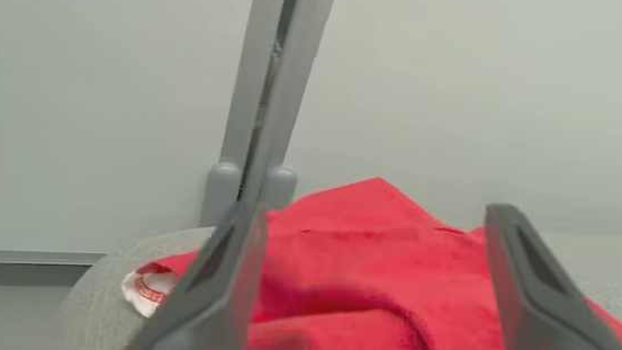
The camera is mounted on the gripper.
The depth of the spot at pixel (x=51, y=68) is 58 cm.
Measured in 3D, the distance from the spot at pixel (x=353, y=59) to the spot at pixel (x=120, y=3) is 25 cm.
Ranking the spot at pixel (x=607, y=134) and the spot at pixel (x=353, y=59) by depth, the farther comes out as the spot at pixel (x=607, y=134).
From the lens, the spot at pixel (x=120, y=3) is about 55 cm away.
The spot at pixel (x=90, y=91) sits 60 cm from the camera.
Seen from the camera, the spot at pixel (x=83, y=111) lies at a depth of 61 cm.
